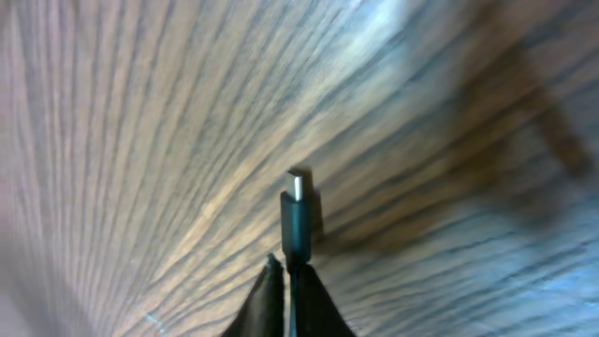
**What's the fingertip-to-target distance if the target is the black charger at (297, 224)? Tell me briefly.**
The gap between the jaw tips and the black charger at (297, 224) is about 0.017 meters.

